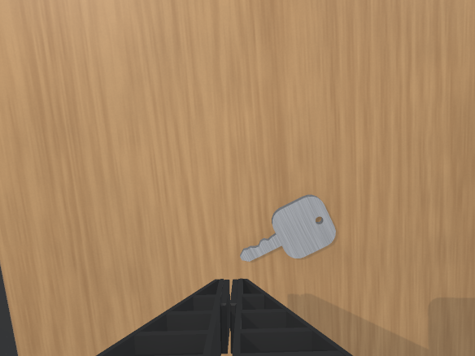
Q1. Lateral offset, tool tip to the key at (296, 230)?
A. left 1.2 inches
B. right 1.2 inches
A1. B

Q2. How far should the hand move laterally to line up with the point at (63, 293)?
A. right 3.4 inches
B. left 3.4 inches
A2. B

Q3. What's the range from the camera to the key at (296, 230)?
A. 6.2 inches
B. 2.9 inches
C. 13.1 inches
A3. A

